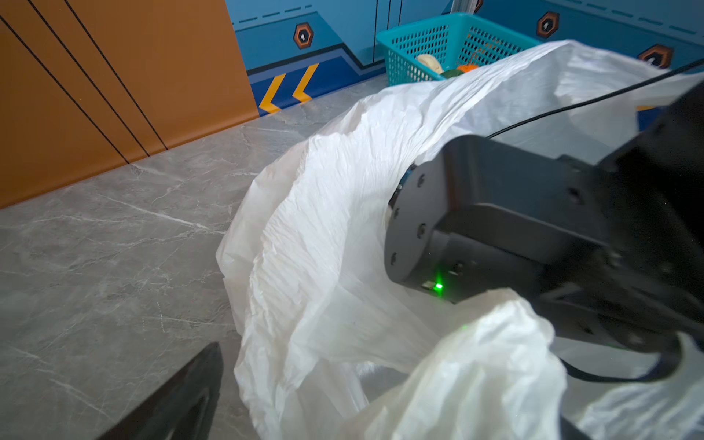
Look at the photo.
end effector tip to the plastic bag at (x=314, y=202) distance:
8.9cm
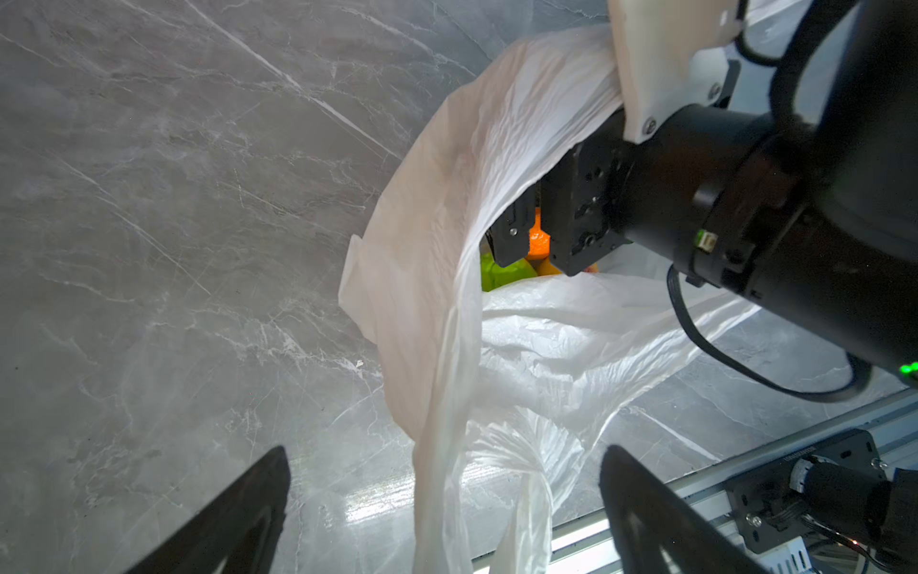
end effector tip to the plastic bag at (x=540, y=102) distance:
12.3cm
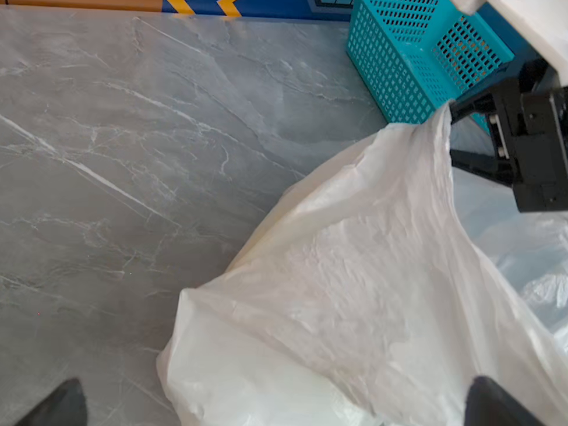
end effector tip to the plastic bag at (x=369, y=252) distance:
11.6cm
